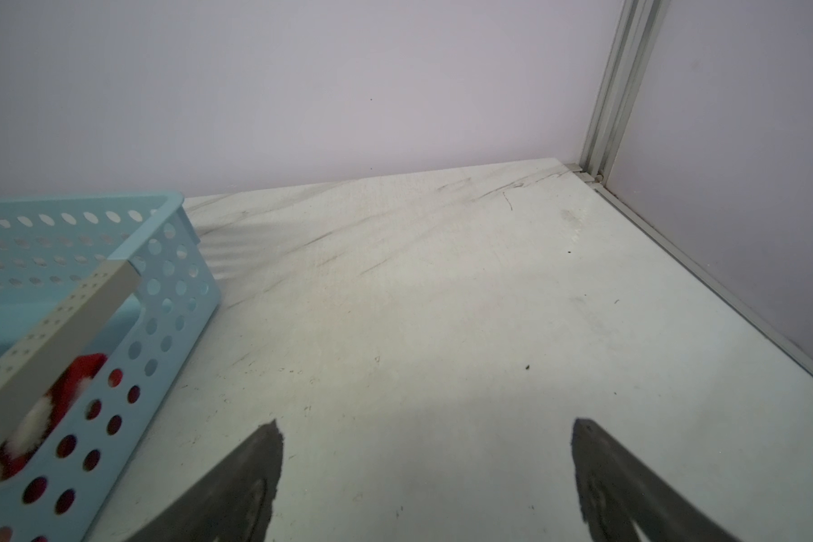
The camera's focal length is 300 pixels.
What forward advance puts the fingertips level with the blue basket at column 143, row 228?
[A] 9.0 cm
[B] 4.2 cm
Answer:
A
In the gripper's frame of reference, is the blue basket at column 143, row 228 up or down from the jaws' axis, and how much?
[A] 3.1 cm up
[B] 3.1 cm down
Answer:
A
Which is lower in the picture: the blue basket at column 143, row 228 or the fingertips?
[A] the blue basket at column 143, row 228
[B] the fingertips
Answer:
B
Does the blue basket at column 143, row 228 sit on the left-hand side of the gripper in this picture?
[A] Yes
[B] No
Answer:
A
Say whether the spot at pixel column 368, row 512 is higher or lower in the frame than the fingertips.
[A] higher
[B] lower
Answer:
B
